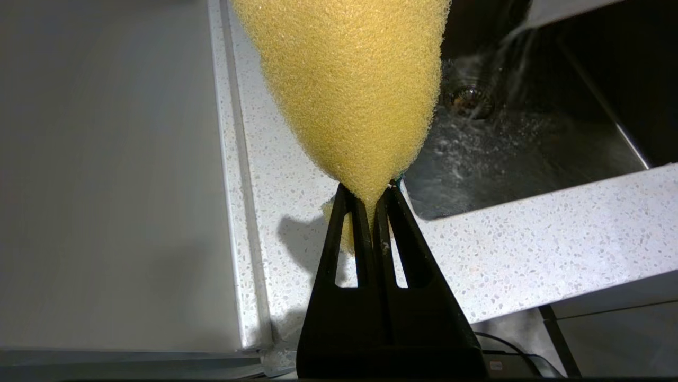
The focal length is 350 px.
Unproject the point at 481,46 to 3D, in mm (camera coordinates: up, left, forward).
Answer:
(318, -301, 729)

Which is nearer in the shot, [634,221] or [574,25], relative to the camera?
[634,221]

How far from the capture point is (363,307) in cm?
8.1

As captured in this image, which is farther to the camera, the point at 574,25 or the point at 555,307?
the point at 555,307

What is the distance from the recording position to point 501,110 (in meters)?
0.665

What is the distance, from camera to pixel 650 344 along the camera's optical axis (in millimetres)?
710

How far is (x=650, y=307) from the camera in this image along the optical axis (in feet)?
2.251

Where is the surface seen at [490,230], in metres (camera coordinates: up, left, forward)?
(-0.034, -0.149, 0.341)

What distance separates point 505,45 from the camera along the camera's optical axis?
2.426 feet

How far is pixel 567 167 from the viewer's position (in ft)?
1.990

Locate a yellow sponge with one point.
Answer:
(349,90)

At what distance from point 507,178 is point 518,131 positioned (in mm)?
109

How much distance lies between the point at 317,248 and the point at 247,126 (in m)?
0.165

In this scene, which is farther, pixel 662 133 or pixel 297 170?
pixel 662 133

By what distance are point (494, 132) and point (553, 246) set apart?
14.30 inches

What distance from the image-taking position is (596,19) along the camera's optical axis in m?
0.631

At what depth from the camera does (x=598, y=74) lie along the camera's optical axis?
0.651m

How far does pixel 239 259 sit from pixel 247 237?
0.067 feet
